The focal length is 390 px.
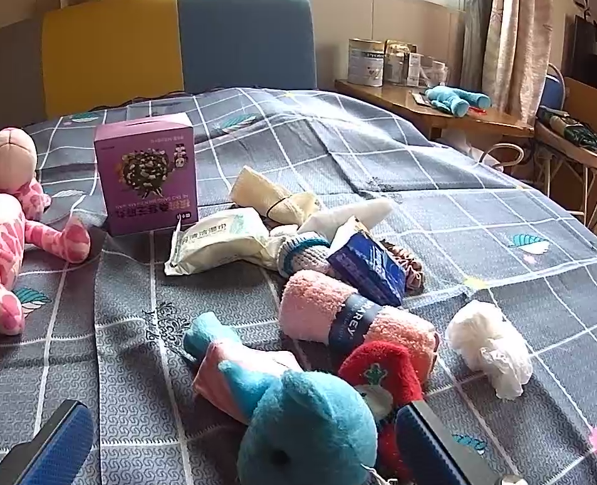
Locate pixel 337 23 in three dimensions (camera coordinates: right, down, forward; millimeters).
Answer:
(170, -811, 1259)

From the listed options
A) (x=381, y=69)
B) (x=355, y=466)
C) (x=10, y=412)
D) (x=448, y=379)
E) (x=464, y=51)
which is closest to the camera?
(x=355, y=466)

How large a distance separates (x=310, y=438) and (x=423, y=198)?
45.0 centimetres

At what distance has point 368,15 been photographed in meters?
1.279

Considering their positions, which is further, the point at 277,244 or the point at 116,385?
the point at 277,244

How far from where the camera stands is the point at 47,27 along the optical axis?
30.00 inches

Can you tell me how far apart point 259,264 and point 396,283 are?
0.133 meters

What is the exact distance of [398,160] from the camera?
0.612 meters

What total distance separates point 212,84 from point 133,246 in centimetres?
71.1

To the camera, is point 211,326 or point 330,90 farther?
point 330,90

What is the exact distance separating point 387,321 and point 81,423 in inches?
8.11

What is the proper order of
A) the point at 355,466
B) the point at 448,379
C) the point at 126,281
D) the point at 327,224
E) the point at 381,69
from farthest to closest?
the point at 381,69 > the point at 327,224 > the point at 126,281 > the point at 448,379 > the point at 355,466

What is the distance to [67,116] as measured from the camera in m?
0.735

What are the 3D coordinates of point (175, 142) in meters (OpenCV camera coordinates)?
(-0.122, -0.104, 0.370)

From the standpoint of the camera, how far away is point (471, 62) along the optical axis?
4.798 ft

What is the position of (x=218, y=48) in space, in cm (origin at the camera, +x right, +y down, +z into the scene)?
(-19.5, -52.7, 92.6)

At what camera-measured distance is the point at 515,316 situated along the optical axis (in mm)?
335

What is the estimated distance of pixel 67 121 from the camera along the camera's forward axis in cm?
71.2

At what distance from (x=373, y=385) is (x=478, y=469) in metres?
0.151

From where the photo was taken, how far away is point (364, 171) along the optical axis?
0.574 metres

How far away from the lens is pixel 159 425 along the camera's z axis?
0.691ft

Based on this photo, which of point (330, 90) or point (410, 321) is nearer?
point (410, 321)

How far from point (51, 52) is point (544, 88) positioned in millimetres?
1966
